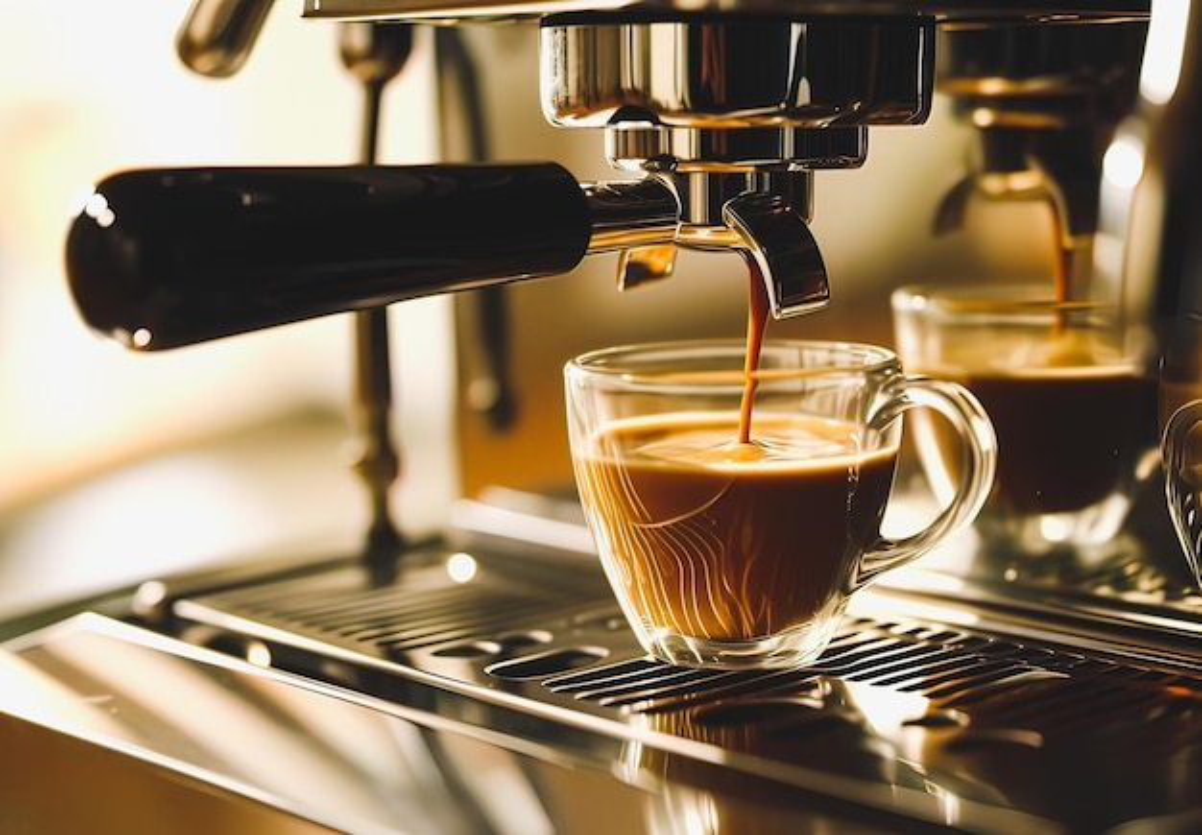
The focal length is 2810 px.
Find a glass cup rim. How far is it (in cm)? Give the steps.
Pixel: (715, 350)
Edges: (565, 365), (895, 357)
Apparent size = sqrt((895 - 565)^2 + (365 - 357)^2) = 330 px
Actual size: about 7.2 cm
Depth = focal length * actual size / apparent size = 2810 * 7.2 / 330 = 61.3 cm
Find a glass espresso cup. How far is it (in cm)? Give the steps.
Pixel: (757, 488)
Edges: (584, 511), (991, 453)
Apparent size = sqrt((991 - 584)^2 + (511 - 453)^2) = 411 px
Actual size: about 8.5 cm
Depth = focal length * actual size / apparent size = 2810 * 8.5 / 411 = 58.1 cm
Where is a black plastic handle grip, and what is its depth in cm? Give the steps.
Pixel: (310, 244)
Edges: (68, 267), (586, 214)
Apparent size = sqrt((586 - 68)^2 + (267 - 214)^2) = 521 px
Actual size: about 9.1 cm
Depth = focal length * actual size / apparent size = 2810 * 9.1 / 521 = 49.1 cm
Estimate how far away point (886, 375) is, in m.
0.58
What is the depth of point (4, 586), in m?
0.74
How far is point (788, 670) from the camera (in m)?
0.58
